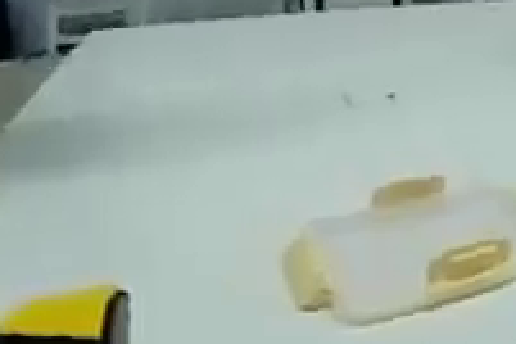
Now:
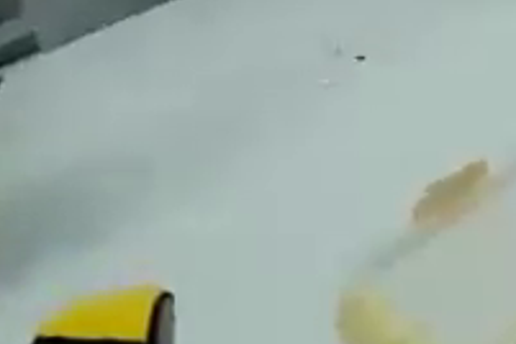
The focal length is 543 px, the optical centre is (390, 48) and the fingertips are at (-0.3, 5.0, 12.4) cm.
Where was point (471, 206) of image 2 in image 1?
[421, 210]
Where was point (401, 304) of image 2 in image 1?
[334, 258]
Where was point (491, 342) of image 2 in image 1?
[388, 302]
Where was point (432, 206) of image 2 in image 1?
[390, 198]
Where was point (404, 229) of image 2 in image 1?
[360, 208]
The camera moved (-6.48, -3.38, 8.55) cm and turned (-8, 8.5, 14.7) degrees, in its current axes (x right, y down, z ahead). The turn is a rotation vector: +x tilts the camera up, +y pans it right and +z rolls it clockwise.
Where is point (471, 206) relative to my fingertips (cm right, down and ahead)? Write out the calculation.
Match in image 1: (421, 210)
Lens distortion: small
Without the rotation = (421, 210) rotated by (8, -8.5, -14.7) degrees = (371, 128)
Disparity in x = 371 − 471 = -100 px
Pixels from centre = 371 − 390 = -19 px
Depth = (focal length × move right − pixels from centre × move ahead) ÷ disparity = (543 × (-6.48) − (-19) × 8.55) ÷ (-100) = (-3518.64 − (-162.45)) ÷ (-100) = -3356.19 ÷ (-100) = 33.6 cm
Right of the camera ≈ 5.2 cm
Down from the camera ≈ 10.1 cm
From the fingertips = (right, down, depth) − fingertips = (5.2, 10.1, 33.6) − (-0.3, 5.0, 12.4) = (5.5, 5.1, 21.2) cm
Between the fingers? no
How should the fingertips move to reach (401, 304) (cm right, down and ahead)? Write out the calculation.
Match in image 1: (334, 258)
Lens distortion: significant, but it mostly cancels in the depth
Without the rotation = (334, 258) rotated by (8, -8.5, -14.7) degrees = (301, 196)
Disparity in y = 196 − 304 = -108 px
Pixels from centre = 196 − 48 = 148 px
Depth = (focal length × move down − pixels from centre × move ahead) ÷ disparity = (543 × (-3.38) − 148 × 8.55) ÷ (-108) = (-1835.34 − 1265.4) ÷ (-108) = -3100.74 ÷ (-108) = 28.7 cm
Right of the camera ≈ 0.6 cm
Down from the camera ≈ 14.6 cm
From the fingertips = (right, down, depth) − fingertips = (0.6, 14.6, 28.7) − (-0.3, 5.0, 12.4) = (0.9, 9.6, 16.3) cm
Between the fingers? no
